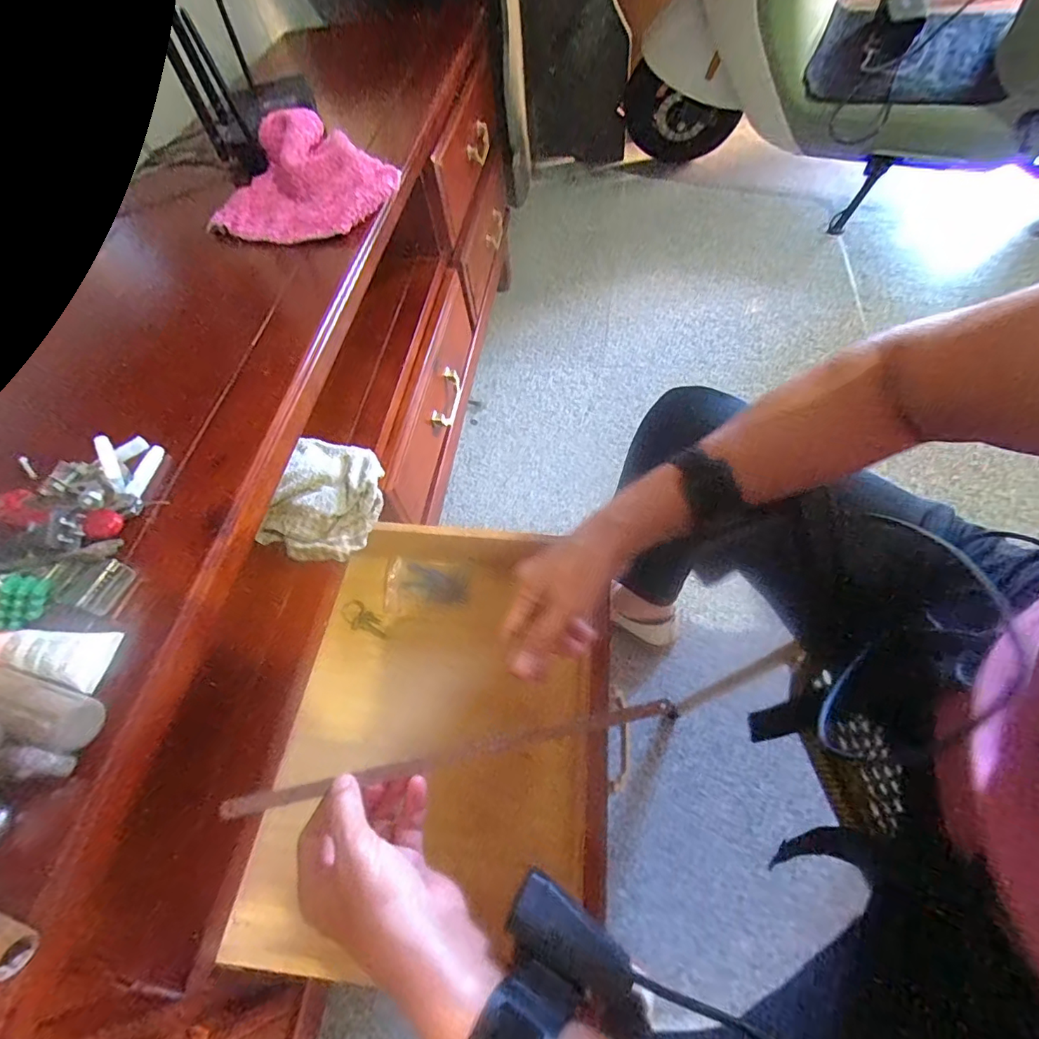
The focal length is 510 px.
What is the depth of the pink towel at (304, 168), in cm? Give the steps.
Edges: (310, 109), (241, 241)
Actual size ≈ 17.9 cm
Apparent size = √((310 - 241)² + (241 - 109)²) = 149 px
Depth = focal length × actual size / apparent size = 510 × 17.9 / 149 = 61.3 cm
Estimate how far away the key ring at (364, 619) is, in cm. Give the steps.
Edges: (344, 605), (383, 639)
Actual size ≈ 6.8 cm
Apparent size = √((383 - 344)² + (639 - 605)²) = 52 px
Depth = focal length × actual size / apparent size = 510 × 6.8 / 52 = 66.7 cm
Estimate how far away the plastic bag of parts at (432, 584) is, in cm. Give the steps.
Edges: (385, 583), (469, 591)
Actual size ≈ 11.4 cm
Apparent size = √((469 - 385)² + (591 - 583)²) = 84 px
Depth = focal length × actual size / apparent size = 510 × 11.4 / 84 = 69.2 cm
